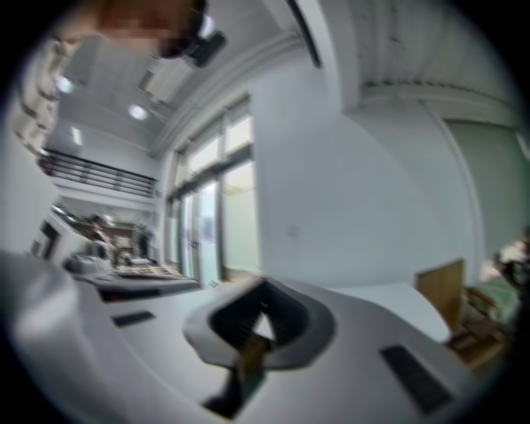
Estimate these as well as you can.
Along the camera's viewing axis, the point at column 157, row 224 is 293 centimeters out.
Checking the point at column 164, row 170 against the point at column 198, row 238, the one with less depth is the point at column 198, row 238.
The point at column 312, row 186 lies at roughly 111 centimeters from the camera.
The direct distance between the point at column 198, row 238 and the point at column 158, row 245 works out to 176 centimeters.
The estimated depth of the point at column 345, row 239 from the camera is 91 centimeters.
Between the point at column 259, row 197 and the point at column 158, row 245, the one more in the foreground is the point at column 259, row 197.
